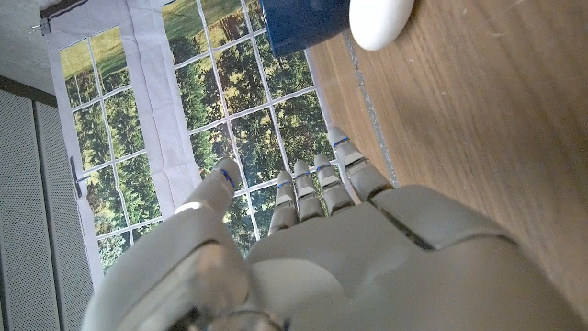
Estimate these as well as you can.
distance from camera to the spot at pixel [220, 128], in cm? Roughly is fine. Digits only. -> 59
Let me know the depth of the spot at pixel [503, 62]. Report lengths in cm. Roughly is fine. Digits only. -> 10
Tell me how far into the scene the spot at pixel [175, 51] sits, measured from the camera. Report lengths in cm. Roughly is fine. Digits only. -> 62
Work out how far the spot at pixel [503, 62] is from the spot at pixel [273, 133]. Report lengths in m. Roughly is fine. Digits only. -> 0.49
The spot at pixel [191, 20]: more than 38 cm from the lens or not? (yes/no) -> yes
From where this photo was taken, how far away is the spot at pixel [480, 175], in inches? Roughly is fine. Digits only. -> 5
